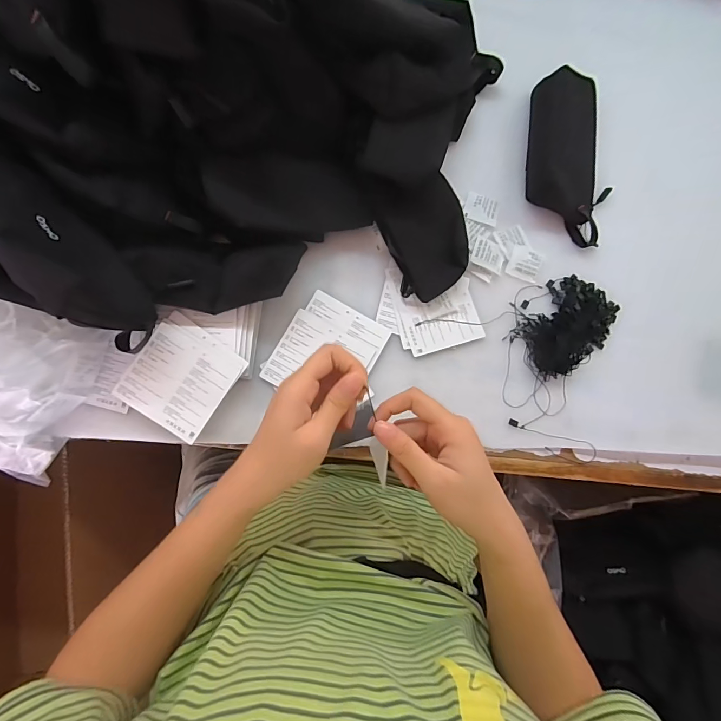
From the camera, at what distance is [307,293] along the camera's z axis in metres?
0.45

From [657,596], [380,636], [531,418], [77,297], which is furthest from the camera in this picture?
[657,596]

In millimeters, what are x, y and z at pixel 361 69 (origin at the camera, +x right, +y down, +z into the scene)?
(1, -281, 379)

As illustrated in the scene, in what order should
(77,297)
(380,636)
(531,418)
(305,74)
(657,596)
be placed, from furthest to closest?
(657,596) > (531,418) > (305,74) > (77,297) > (380,636)

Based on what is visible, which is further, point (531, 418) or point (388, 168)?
point (531, 418)

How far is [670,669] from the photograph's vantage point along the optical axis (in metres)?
0.60

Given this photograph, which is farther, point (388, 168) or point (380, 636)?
point (388, 168)

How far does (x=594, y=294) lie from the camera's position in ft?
1.56

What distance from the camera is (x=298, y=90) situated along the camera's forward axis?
38.6 cm

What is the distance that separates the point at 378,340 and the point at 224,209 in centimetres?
21.1

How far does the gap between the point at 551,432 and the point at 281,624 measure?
341 mm

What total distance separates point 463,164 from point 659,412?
391mm

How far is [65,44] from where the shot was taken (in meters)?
0.31

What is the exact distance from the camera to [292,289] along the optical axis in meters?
0.45

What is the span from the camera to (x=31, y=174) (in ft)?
1.13

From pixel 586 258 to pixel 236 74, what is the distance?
43.9 centimetres

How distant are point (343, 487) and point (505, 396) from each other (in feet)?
0.70

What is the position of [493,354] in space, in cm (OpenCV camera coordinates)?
(15.7, -0.7, 46.1)

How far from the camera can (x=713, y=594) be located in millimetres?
607

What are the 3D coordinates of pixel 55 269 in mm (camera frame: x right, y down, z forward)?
(-246, -73, 316)

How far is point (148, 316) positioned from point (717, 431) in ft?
2.14

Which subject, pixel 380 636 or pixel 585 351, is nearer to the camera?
pixel 380 636

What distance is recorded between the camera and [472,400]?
0.46 metres
